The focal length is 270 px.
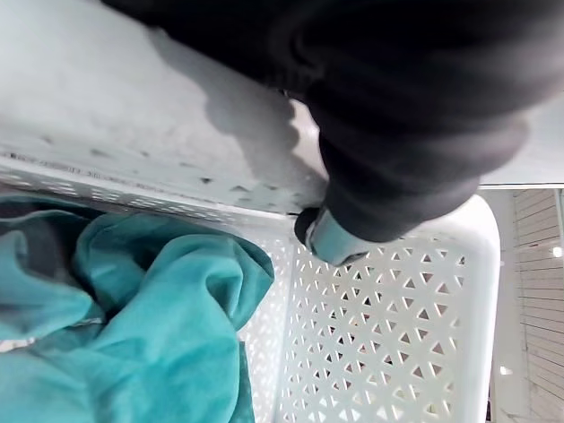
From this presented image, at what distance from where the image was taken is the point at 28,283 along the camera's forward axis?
10.4cm

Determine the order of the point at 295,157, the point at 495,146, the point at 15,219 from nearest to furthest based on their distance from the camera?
the point at 495,146 → the point at 295,157 → the point at 15,219

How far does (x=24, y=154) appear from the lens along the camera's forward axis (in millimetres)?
72

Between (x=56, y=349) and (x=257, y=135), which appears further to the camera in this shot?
(x=56, y=349)

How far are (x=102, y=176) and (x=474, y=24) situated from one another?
0.10 meters

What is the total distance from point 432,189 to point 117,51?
72mm

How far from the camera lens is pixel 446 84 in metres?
0.04

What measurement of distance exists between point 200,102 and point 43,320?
10.6 centimetres

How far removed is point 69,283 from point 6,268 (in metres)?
0.02

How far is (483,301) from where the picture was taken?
0.11 meters

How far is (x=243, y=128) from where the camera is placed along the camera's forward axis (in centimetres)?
7.0

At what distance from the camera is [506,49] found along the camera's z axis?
40 millimetres

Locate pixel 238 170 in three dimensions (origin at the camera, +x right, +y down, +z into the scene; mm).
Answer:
(-12, -12, 78)

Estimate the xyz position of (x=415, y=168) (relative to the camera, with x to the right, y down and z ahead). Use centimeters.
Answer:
(2.8, -0.9, 5.6)

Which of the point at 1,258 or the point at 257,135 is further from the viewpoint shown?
the point at 1,258

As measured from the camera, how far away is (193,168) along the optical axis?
76 mm

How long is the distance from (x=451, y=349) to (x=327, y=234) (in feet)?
0.28

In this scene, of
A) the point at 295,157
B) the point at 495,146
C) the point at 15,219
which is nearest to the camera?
the point at 495,146

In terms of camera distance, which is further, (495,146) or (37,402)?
(37,402)

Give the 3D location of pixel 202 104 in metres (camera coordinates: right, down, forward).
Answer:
(-0.019, -0.025, 0.065)

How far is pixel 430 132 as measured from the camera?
1.98 inches

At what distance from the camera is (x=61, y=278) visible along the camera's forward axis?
0.376ft

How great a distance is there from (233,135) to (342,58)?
3.2cm
